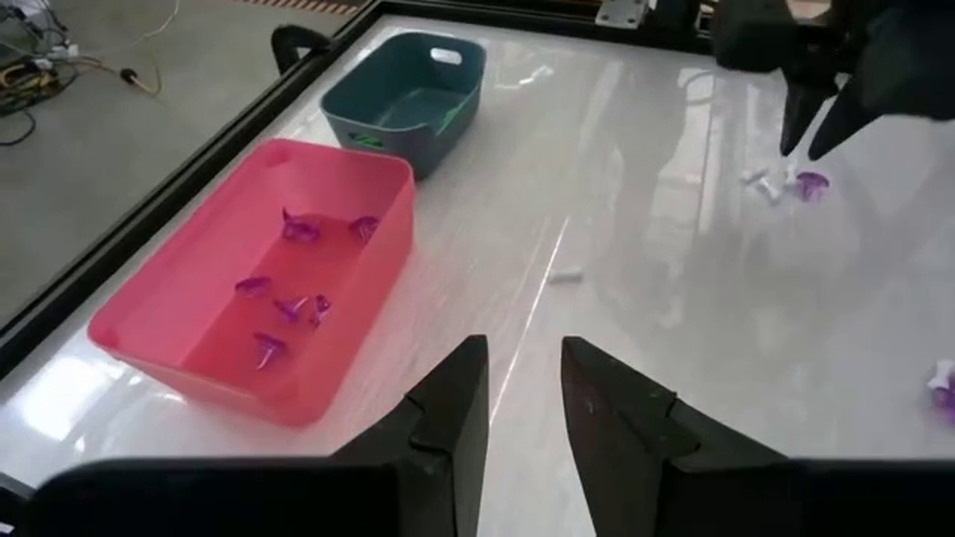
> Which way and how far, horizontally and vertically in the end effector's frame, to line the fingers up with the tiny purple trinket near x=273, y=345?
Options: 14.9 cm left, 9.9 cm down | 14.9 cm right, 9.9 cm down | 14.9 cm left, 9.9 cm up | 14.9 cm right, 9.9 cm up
14.9 cm left, 9.9 cm down
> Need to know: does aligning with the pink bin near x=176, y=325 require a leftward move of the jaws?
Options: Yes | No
Yes
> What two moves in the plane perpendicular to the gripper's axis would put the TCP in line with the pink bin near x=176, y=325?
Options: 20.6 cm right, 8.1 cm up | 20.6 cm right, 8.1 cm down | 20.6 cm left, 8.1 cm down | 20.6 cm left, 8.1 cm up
20.6 cm left, 8.1 cm down
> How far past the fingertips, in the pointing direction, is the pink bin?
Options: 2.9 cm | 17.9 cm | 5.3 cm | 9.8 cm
17.9 cm
